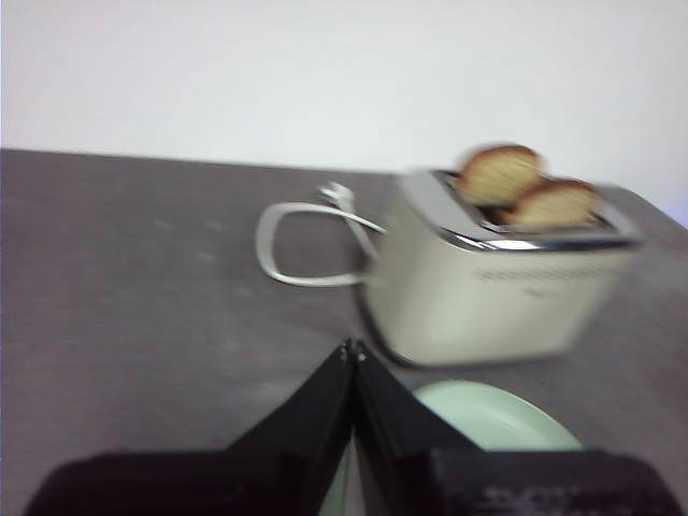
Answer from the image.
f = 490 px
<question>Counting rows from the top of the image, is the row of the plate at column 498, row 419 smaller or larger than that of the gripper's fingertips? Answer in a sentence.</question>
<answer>The row number is larger for the plate at column 498, row 419.</answer>
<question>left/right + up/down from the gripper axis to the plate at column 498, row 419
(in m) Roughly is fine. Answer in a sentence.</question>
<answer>You'd move 0.14 metres right and 0.25 metres down.</answer>
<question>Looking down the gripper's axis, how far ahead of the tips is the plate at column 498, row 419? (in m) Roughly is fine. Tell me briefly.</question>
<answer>0.28 metres or so.</answer>
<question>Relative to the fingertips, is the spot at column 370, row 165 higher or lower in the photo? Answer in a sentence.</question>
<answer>The spot at column 370, row 165 is higher in the photo.</answer>
